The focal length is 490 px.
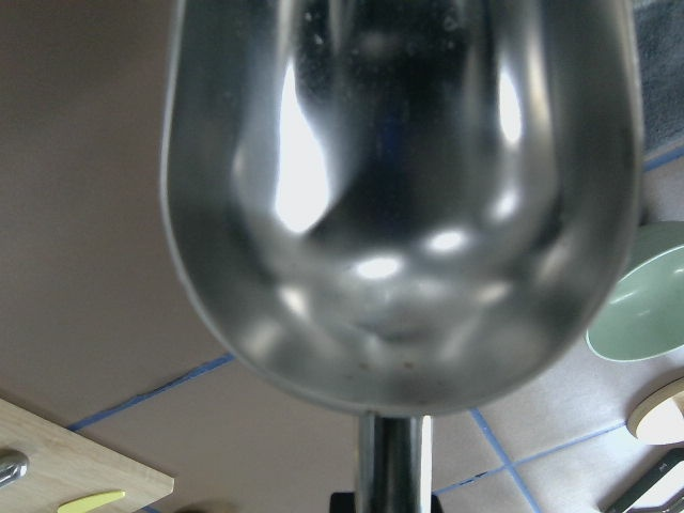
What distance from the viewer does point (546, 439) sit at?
2.047 ft

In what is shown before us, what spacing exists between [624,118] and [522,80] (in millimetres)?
34

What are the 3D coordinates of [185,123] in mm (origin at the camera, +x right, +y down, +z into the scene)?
(-32, -26, 99)

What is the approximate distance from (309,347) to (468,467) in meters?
0.64

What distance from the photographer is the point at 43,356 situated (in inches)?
15.74

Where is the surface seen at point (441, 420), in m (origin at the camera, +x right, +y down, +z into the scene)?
(0.110, 0.186, 0.553)

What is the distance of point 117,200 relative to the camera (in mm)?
319

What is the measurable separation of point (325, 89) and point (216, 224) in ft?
0.11

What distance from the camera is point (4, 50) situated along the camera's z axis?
25.3 centimetres

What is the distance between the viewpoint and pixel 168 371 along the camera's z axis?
0.43 metres

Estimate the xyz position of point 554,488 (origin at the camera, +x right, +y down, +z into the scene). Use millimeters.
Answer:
(313, 348, 732)

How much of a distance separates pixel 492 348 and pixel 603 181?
4.5cm

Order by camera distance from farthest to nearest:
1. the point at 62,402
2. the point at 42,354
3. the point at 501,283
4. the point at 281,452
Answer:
the point at 281,452 → the point at 62,402 → the point at 42,354 → the point at 501,283

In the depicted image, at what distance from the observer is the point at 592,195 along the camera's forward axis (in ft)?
0.33

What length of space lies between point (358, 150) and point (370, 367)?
3.8cm

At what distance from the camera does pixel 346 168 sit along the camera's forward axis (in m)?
0.09

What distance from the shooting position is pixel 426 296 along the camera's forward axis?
84 millimetres

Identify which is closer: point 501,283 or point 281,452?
point 501,283

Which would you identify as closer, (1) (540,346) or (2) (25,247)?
(1) (540,346)

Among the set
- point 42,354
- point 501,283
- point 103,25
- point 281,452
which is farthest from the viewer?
point 281,452

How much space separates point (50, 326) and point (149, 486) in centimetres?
24.0

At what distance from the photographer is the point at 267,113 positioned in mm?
93

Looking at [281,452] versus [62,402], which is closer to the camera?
[62,402]
